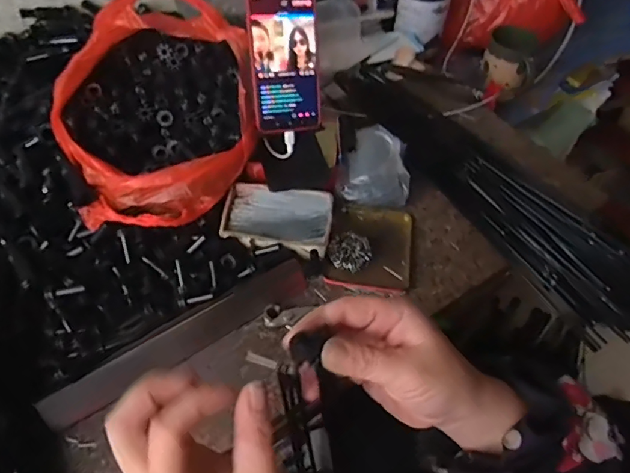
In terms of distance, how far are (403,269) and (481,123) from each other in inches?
12.69

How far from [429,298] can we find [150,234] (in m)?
0.32

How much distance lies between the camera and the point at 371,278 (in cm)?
56.4

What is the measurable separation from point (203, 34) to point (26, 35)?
0.33 metres

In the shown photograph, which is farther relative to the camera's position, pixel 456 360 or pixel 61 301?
pixel 61 301

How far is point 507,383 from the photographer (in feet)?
1.03

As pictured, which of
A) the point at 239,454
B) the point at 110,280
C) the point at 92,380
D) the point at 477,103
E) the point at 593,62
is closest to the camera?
the point at 239,454

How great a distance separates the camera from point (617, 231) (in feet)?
4.86

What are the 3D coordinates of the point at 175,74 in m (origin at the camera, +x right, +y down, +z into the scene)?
(-0.168, -0.195, 0.583)

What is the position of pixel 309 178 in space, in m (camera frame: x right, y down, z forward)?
(-0.006, -0.072, 0.599)

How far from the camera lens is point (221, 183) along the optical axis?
54.6 cm

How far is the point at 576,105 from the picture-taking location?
1056 millimetres

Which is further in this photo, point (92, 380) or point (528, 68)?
point (528, 68)

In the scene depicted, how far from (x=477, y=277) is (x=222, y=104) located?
14.65 inches

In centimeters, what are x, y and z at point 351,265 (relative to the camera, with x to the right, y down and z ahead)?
(4.3, 3.3, 56.1)

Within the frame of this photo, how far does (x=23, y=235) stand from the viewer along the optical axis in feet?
1.71

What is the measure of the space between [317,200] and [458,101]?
0.34 meters

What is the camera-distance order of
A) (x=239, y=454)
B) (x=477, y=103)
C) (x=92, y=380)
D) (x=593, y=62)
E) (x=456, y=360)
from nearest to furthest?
1. (x=239, y=454)
2. (x=456, y=360)
3. (x=92, y=380)
4. (x=477, y=103)
5. (x=593, y=62)

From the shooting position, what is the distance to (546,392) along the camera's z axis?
304 millimetres

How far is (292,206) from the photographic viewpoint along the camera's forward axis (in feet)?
1.96

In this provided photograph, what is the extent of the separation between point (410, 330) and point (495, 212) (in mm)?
380

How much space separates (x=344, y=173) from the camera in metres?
0.61

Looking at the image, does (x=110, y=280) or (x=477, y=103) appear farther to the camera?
(x=477, y=103)
